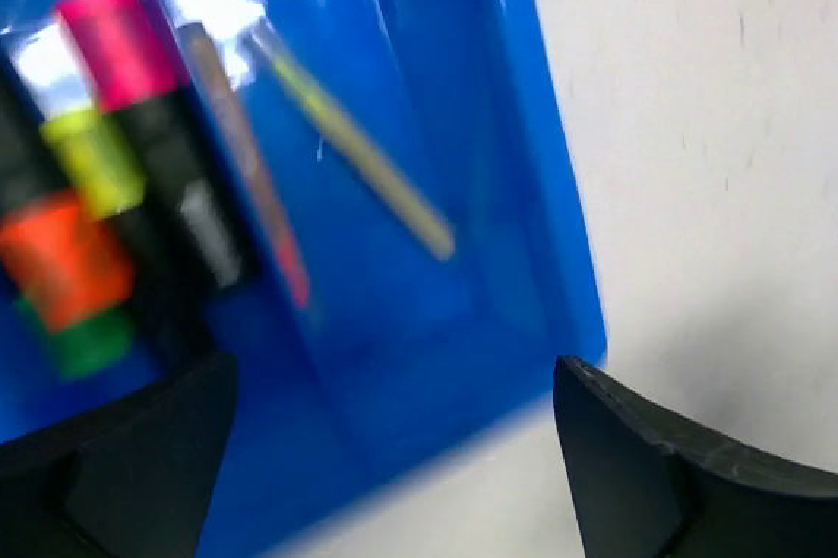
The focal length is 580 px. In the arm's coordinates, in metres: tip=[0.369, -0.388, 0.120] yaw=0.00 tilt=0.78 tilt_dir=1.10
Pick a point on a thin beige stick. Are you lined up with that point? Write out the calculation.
Thin beige stick: pixel (359, 157)
Spot straight below the gripper: (306, 300)
Gap right in the image ≈ 0.020 m
Gap up in the image ≈ 0.057 m
Image right, in the arm's axes = (cos(yaw), sin(yaw)) = (cos(0.00), sin(0.00)) = (1.000, 0.000)
Image up, in the arm's axes = (-sin(yaw), cos(yaw)) = (0.000, 1.000)
Move = gap right × image right + gap up × image up = 0.020 × (1.000, 0.000) + 0.057 × (0.000, 1.000) = (0.020, 0.057) m
Target = tip + move = (0.369, -0.388) + (0.020, 0.057) = (0.389, -0.331) m
Length of the move = √(0.020² + 0.057²) = 0.060 m
Lined up (within 0.02 m)? 0.060 ≥ 0.02, so no
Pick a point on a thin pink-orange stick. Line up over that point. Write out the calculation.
Thin pink-orange stick: pixel (249, 165)
Spot straight below the gripper: (306, 300)
Gap right in the image ≈ -0.021 m
Gap up in the image ≈ 0.053 m
Image right, in the arm's axes = (cos(yaw), sin(yaw)) = (cos(0.00), sin(0.00)) = (1.000, 0.000)
Image up, in the arm's axes = (-sin(yaw), cos(yaw)) = (0.000, 1.000)
Move = gap right × image right + gap up × image up = -0.021 × (1.000, 0.000) + 0.053 × (0.000, 1.000) = (-0.021, 0.053) m
Target = tip + move = (0.369, -0.388) + (-0.021, 0.053) = (0.348, -0.335) m
Length of the move = √((-0.021)² + 0.053²) = 0.057 m
Lined up before the move (within 0.02 m)? 0.057 ≥ 0.02, so no
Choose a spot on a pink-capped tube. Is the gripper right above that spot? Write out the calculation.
Pink-capped tube: pixel (119, 41)
Spot straight below the gripper: (306, 300)
Gap right in the image ≈ -0.060 m
Gap up in the image ≈ 0.089 m
Image right, in the arm's axes = (cos(yaw), sin(yaw)) = (cos(0.00), sin(0.00)) = (1.000, 0.000)
Image up, in the arm's axes = (-sin(yaw), cos(yaw)) = (0.000, 1.000)
Move = gap right × image right + gap up × image up = -0.060 × (1.000, 0.000) + 0.089 × (0.000, 1.000) = (-0.060, 0.089) m
Target = tip + move = (0.369, -0.388) + (-0.060, 0.089) = (0.309, -0.299) m
Length of the move = √((-0.060)² + 0.089²) = 0.107 m
Lined up (within 0.02 m)? 0.107 ≥ 0.02, so no
